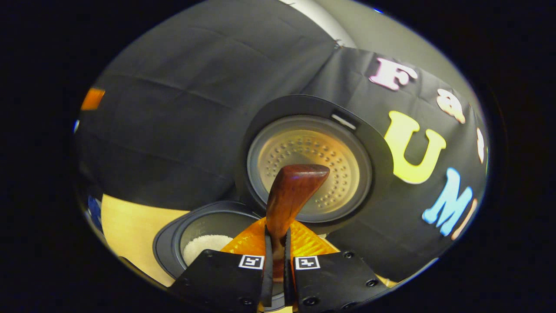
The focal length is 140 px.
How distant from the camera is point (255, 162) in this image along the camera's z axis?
0.722 feet

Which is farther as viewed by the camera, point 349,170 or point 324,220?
point 324,220

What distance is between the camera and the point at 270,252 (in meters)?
0.073

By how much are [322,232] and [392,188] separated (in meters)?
0.481

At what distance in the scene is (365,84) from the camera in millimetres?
613

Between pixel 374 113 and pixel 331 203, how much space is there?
0.655 metres

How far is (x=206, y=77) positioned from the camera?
497 mm

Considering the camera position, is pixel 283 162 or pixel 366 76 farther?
pixel 366 76

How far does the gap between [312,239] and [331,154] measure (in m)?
0.123

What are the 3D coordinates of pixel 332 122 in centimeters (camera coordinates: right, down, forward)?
(6.1, -4.8, 15.1)

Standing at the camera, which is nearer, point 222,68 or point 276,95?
point 222,68

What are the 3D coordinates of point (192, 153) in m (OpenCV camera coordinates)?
(-0.450, -0.032, 0.619)

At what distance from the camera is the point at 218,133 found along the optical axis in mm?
668

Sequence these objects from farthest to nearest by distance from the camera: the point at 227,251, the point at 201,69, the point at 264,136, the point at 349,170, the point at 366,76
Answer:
the point at 366,76, the point at 201,69, the point at 264,136, the point at 349,170, the point at 227,251

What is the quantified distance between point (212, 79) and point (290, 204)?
0.728 m

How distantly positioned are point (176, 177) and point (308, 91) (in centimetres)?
100.5

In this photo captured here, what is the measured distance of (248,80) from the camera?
0.635m

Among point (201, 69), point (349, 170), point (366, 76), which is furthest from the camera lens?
point (366, 76)

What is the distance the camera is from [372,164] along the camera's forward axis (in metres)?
0.149

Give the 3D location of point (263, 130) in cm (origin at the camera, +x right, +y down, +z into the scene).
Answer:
(-2.3, -4.5, 19.2)

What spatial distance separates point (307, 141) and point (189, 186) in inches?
30.13

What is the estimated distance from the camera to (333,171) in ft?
0.596

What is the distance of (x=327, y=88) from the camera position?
750 millimetres
